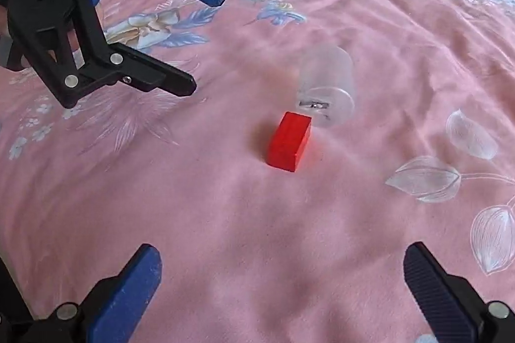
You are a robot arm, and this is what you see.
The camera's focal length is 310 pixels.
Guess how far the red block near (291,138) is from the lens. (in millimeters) 210 mm
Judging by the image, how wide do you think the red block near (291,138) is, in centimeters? 2.3 cm
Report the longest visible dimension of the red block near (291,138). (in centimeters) 4.3 cm
